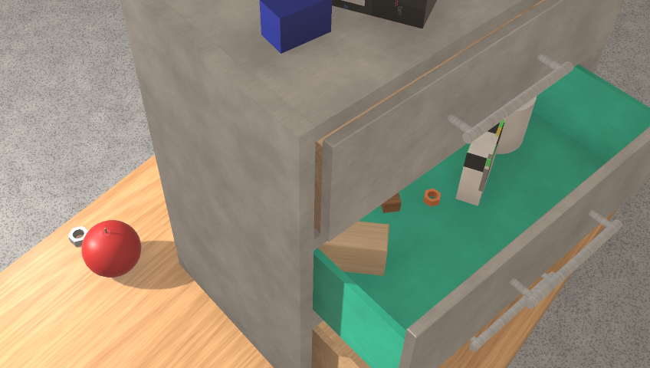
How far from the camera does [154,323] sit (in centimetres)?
101.2

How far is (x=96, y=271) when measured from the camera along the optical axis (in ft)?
3.35

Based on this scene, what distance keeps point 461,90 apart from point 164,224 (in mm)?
575

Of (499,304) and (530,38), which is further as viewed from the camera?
(499,304)

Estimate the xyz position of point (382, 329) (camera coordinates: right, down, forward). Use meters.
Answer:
(0.056, 0.140, 0.718)

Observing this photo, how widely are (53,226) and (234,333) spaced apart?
3.451 ft

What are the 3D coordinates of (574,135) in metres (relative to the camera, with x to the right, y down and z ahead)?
(0.338, -0.066, 1.010)

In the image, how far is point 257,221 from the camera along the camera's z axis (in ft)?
2.46

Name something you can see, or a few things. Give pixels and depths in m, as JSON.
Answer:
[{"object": "nut", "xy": [433, 194], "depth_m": 0.939}]

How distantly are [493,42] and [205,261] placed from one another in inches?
18.69

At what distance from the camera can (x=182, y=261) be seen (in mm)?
1054

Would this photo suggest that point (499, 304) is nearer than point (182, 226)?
Yes

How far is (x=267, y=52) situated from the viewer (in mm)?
651

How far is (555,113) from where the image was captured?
1016 millimetres

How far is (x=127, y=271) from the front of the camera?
40.76 inches

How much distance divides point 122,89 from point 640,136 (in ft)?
5.57

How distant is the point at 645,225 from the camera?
6.328 ft

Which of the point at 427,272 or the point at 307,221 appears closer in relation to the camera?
the point at 307,221
